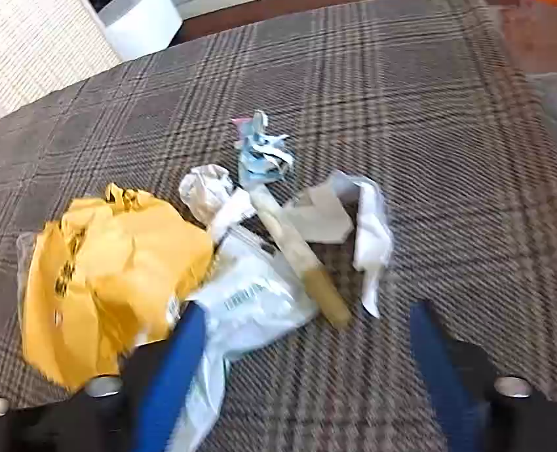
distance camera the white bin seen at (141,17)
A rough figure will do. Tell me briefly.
I'd estimate 44 in.
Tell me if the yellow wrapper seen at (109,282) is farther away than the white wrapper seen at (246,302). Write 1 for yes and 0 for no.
0
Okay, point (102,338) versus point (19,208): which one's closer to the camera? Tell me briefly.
Pretty sure it's point (102,338).
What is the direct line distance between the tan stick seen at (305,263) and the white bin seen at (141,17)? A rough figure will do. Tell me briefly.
~49 in
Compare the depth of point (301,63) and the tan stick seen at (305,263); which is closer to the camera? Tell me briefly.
Pretty sure it's the tan stick seen at (305,263).
